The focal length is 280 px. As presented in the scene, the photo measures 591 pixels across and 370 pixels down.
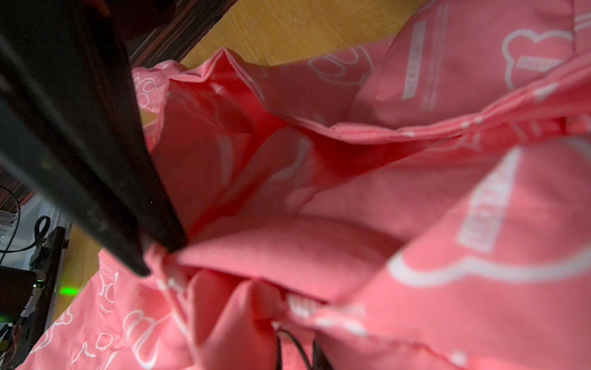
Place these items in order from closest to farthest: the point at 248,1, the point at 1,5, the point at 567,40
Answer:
1. the point at 1,5
2. the point at 567,40
3. the point at 248,1

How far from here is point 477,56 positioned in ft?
0.38

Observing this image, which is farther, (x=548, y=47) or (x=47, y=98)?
(x=548, y=47)

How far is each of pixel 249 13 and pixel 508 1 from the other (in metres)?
0.35

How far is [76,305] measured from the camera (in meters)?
0.29

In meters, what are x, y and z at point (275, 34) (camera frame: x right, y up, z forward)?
(-0.024, 0.166, 0.332)

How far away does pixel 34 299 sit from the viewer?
1.233 ft

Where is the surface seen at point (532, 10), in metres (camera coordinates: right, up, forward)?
(0.092, 0.063, 0.112)

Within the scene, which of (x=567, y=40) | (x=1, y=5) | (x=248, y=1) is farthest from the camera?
(x=248, y=1)

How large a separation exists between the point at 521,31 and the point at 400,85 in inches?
1.79

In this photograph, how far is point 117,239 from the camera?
0.197 feet

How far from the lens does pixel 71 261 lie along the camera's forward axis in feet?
1.31

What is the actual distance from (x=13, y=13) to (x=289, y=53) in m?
0.28

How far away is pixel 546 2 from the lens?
0.365 ft

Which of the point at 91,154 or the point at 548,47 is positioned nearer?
the point at 91,154

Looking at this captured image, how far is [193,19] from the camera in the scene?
0.49 m

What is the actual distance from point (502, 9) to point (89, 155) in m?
0.15

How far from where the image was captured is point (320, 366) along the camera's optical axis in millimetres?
77

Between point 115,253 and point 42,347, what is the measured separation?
0.35 meters

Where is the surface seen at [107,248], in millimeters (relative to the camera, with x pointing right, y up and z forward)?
(-42, -13, 61)

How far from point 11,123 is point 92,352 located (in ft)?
0.99

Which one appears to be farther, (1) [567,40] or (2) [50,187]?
(1) [567,40]

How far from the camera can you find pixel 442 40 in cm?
12.8
